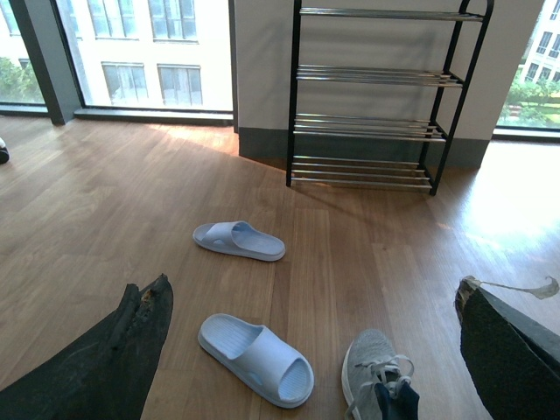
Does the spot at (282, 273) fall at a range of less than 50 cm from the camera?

no

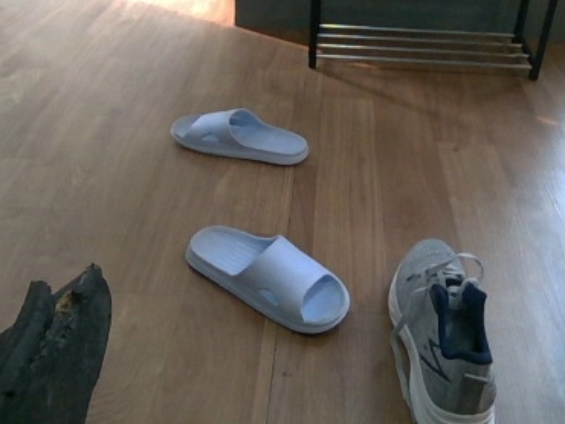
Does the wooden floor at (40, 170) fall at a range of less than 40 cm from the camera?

no

